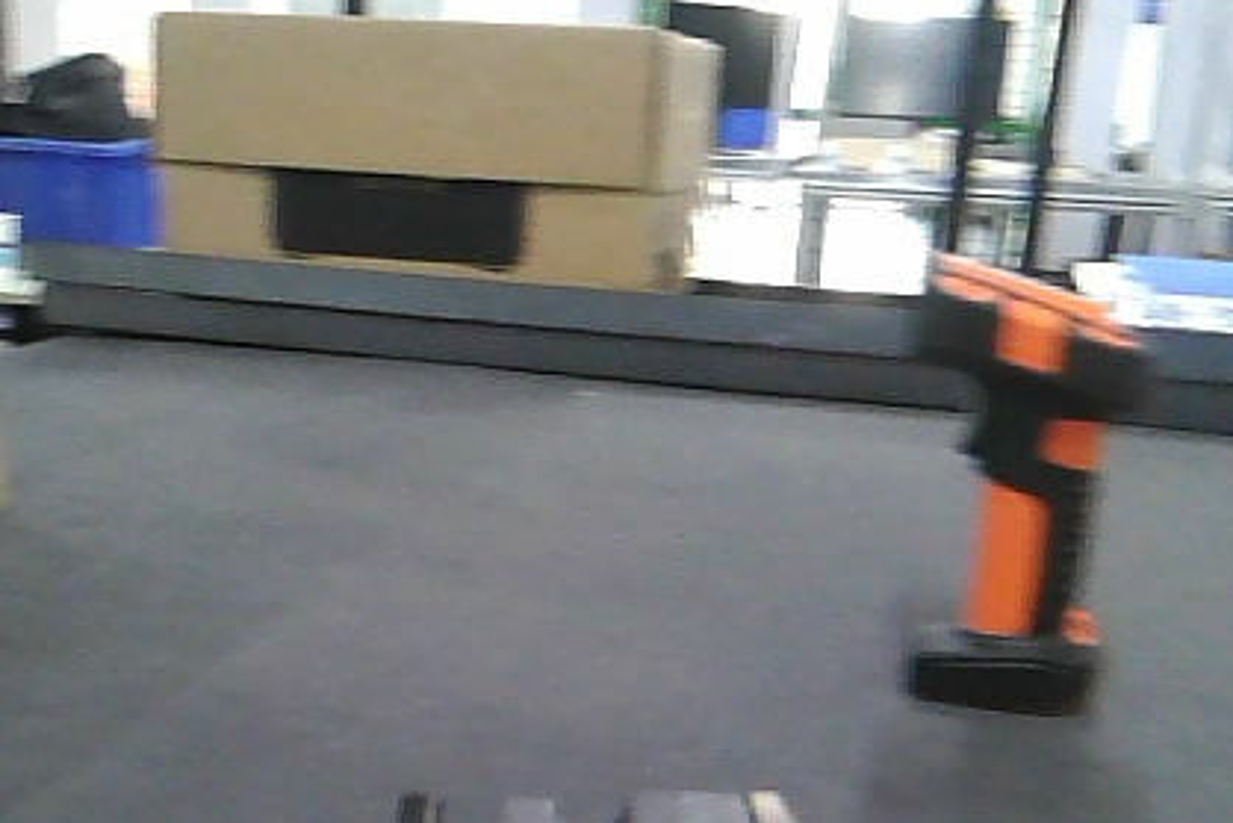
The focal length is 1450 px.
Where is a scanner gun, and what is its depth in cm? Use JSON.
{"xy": [1025, 499], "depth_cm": 56.9}
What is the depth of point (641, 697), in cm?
60.7
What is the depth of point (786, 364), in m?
1.17
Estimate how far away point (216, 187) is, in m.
1.29
